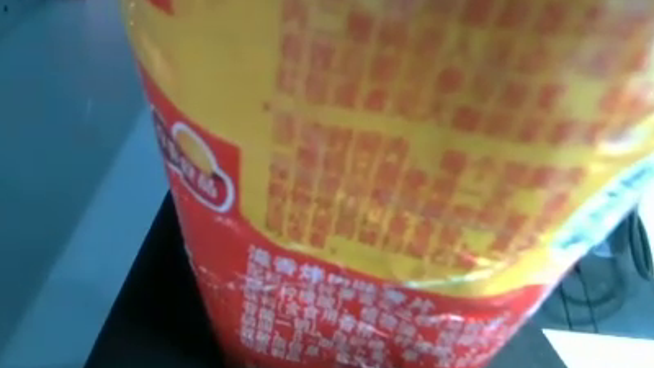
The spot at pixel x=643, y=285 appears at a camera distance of 46.3 centimeters.
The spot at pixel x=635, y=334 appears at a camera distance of 43.3 centimeters.
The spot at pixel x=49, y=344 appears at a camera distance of 26.9 centimeters.
